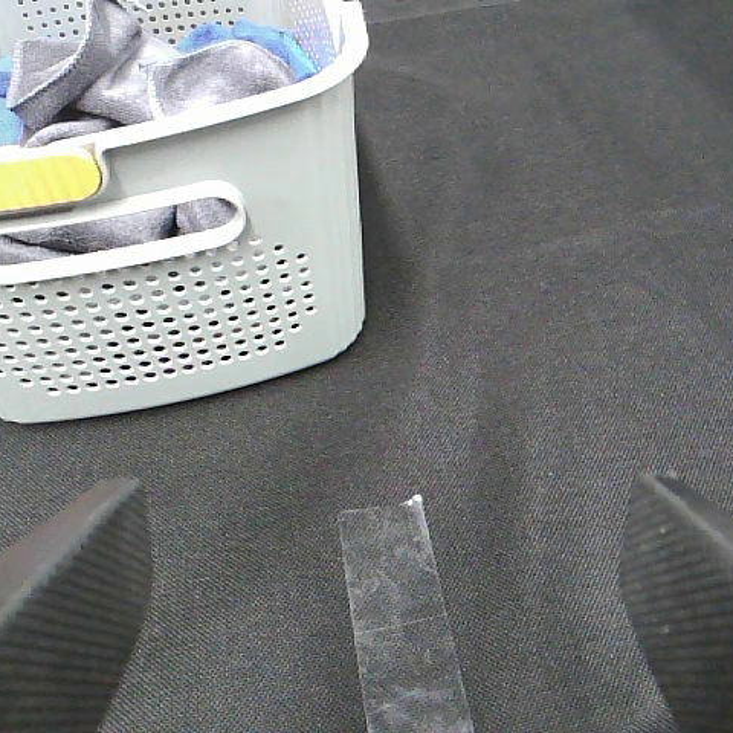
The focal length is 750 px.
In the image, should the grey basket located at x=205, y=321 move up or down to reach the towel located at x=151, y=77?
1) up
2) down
1
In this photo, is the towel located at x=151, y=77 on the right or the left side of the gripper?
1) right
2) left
2
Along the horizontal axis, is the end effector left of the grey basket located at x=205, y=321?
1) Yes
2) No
2
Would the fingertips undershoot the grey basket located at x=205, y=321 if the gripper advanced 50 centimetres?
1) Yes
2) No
2
